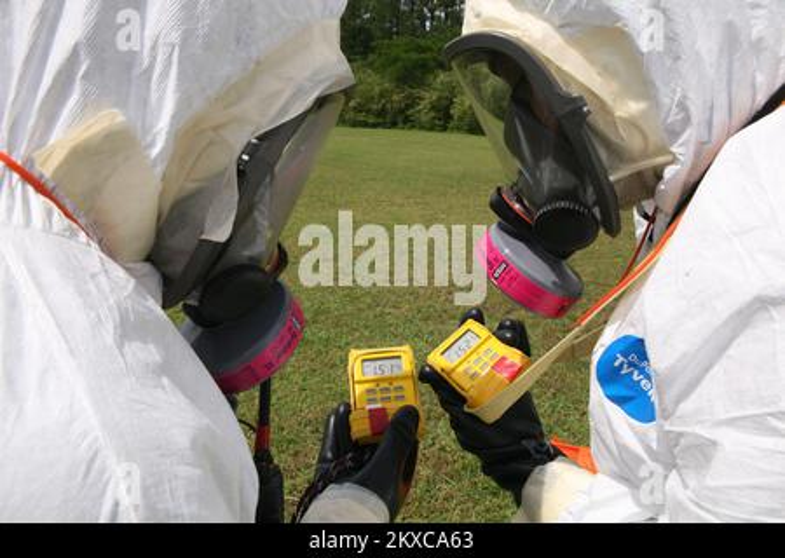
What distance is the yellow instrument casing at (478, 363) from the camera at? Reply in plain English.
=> 993 mm from the camera.
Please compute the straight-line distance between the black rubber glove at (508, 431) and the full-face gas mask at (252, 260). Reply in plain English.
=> Approximately 312 mm.
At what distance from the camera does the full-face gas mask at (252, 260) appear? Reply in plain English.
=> About 908 mm from the camera.
